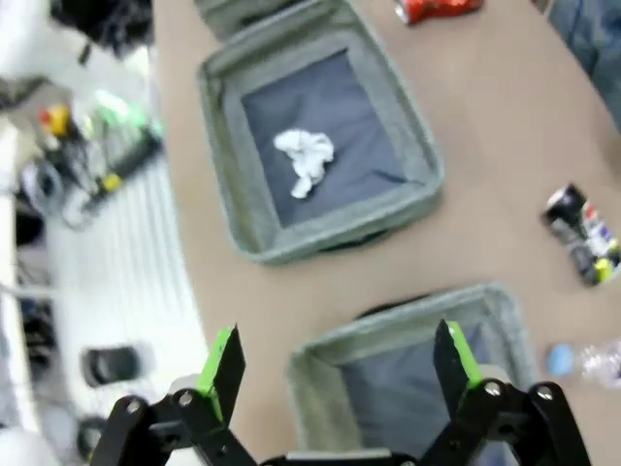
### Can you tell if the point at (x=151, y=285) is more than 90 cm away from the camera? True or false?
False.

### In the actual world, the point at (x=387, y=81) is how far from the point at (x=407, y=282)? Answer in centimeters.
24 cm.

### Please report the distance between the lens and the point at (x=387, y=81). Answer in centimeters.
39 cm.

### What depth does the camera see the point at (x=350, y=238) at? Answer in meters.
0.36 m.

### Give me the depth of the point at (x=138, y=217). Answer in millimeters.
676 mm.

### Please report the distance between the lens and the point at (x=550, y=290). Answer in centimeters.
32 cm.

